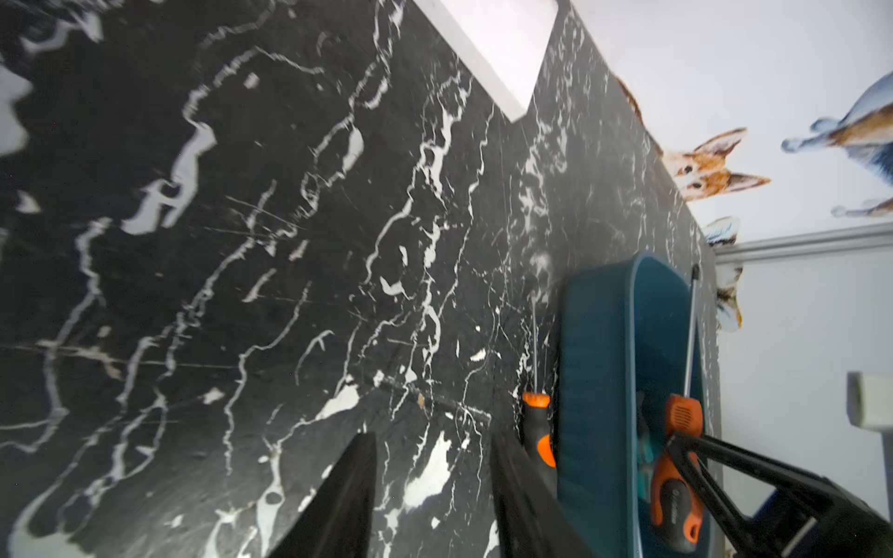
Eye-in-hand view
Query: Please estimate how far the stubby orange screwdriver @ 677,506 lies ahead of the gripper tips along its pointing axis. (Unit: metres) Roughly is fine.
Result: about 0.08m
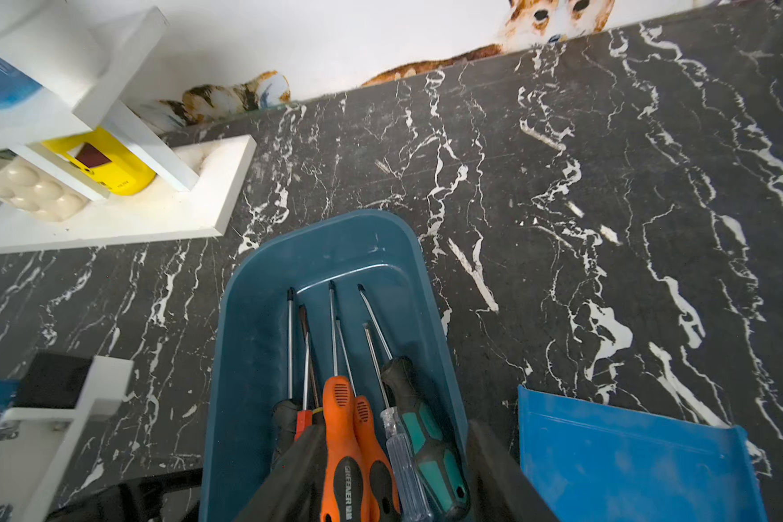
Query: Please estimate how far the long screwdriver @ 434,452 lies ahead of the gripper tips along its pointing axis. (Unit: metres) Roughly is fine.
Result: about 0.06m
